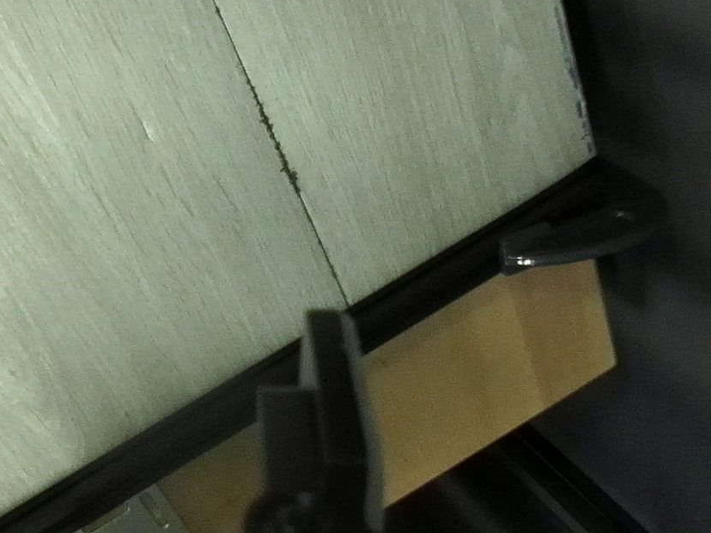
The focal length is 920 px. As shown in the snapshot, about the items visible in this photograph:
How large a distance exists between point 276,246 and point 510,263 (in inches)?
5.15

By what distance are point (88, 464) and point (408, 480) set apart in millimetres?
214

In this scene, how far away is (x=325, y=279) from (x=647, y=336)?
0.927 feet

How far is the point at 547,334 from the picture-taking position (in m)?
0.594

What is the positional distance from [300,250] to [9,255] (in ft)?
0.485

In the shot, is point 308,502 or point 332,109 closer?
point 308,502

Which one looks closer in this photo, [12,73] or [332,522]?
[332,522]

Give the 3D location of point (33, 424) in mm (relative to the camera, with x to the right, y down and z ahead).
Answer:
(-165, 81, 456)

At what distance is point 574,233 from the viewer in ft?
1.732

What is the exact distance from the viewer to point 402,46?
0.463 m

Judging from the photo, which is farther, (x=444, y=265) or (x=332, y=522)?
(x=444, y=265)

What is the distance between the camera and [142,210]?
0.436m

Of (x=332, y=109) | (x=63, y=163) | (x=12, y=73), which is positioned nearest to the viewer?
(x=12, y=73)

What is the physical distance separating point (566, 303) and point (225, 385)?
0.733 ft

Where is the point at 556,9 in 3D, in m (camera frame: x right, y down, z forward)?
(0.100, -0.129, 0.495)

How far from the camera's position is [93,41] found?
0.395 metres

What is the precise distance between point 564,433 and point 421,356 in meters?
0.356

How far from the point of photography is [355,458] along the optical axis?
0.368 feet

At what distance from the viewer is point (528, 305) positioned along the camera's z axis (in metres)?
0.575

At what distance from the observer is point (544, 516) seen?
0.855 meters

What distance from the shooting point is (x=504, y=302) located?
56.6cm

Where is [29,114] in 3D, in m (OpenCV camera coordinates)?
(-0.141, -0.066, 0.394)

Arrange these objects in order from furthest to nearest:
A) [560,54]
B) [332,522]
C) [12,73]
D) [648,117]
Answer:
[648,117], [560,54], [12,73], [332,522]
